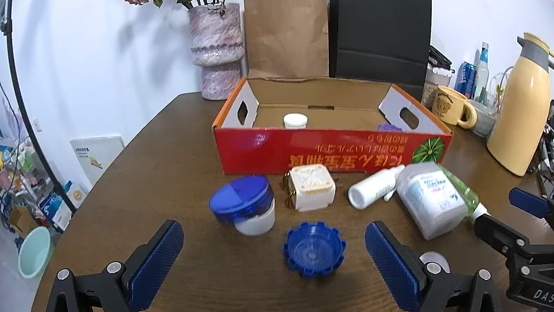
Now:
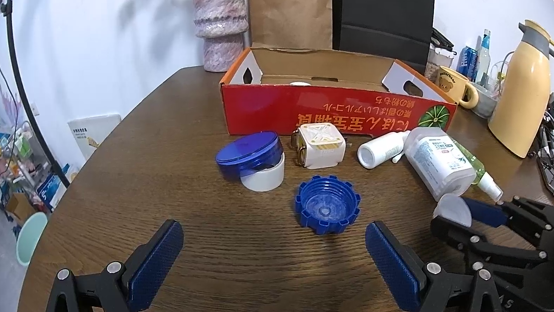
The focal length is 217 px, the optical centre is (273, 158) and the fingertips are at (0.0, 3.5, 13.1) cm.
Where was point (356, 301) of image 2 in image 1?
out of view
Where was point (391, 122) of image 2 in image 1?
[384, 159]
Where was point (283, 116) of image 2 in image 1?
[276, 156]
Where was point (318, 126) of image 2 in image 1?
[309, 168]
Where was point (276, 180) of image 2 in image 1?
[267, 225]
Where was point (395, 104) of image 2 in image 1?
[388, 141]
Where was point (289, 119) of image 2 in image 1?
[281, 157]
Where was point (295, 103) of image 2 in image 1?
[287, 143]
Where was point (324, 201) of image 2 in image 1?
[312, 245]
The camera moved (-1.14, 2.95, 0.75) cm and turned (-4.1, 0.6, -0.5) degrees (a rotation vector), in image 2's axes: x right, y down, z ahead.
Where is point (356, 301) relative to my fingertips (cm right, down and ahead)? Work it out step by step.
In image 1: out of view, so can't triangulate
Estimated depth ~ 11.8 cm
Right of the camera ~ 5.8 cm
Down from the camera ~ 10.0 cm
Offset = (right, down, depth) - fingertips = (5.8, 10.0, 11.8) - (0.0, 3.5, 13.1) = (5.8, 6.5, -1.3) cm
Is that point where the fingertips would close? no
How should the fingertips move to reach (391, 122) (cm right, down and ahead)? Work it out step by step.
In image 1: (384, 159)
Lens distortion: too large to triangulate
Estimated depth ~ 24.6 cm
Right of the camera ~ 15.2 cm
Down from the camera ~ -4.6 cm
Offset = (right, down, depth) - fingertips = (15.2, -4.6, 24.6) - (0.0, 3.5, 13.1) = (15.2, -8.1, 11.5) cm
Is that point where the fingertips would close? no
